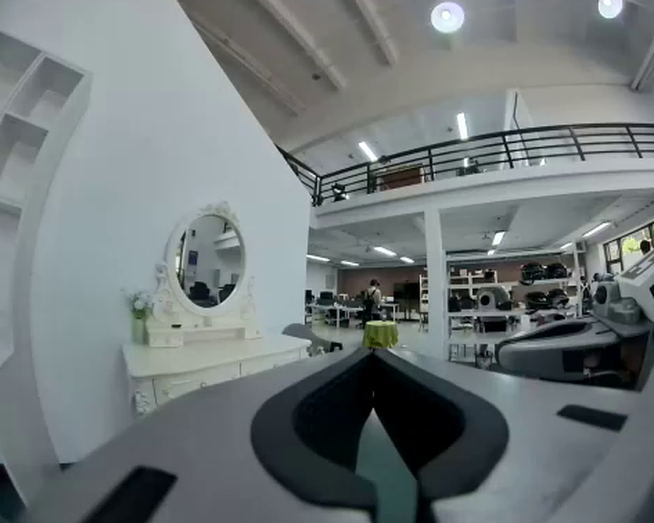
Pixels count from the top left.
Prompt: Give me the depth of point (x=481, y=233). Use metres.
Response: The camera depth at point (x=481, y=233) is 3.9 meters.

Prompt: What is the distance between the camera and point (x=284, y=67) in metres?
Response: Point (x=284, y=67) is at a depth of 3.9 meters.

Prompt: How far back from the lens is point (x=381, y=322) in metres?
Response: From the viewpoint of this photo, point (x=381, y=322) is 3.8 meters away.

